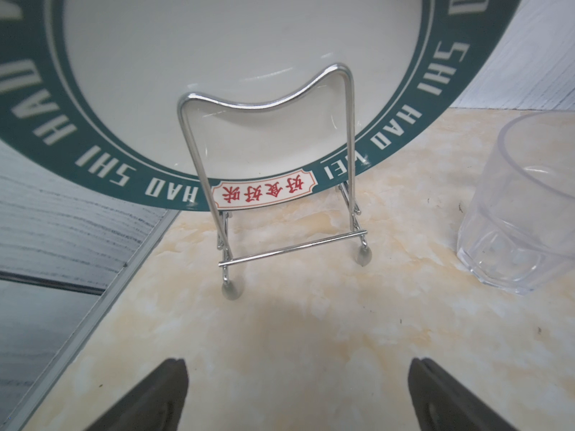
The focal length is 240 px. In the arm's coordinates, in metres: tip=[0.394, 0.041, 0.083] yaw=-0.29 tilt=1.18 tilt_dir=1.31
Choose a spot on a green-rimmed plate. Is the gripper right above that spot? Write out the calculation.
Green-rimmed plate: at (198, 56)
Where the gripper would land: (300, 394)
Gap right in the picture ≈ -0.028 m
Gap up in the picture ≈ 0.083 m
Picture right, in the arm's axes = (cos(yaw), sin(yaw)) = (cos(-0.29), sin(-0.29)) = (0.958, -0.286)
Picture up, in the arm's axes = (-sin(yaw), cos(yaw)) = (0.286, 0.958)
Move = gap right * picture right + gap up * picture up = -0.028 * (0.958, -0.286) + 0.083 * (0.286, 0.958) = (-0.003, 0.088) m
Goal = tip + move = (0.394, 0.041) + (-0.003, 0.088) = (0.391, 0.129) m
Distance to move = sqrt((-0.003)^2 + 0.088^2) = 0.088 m
Lined up (within 0.02 m)? 0.088 >= 0.02, so no
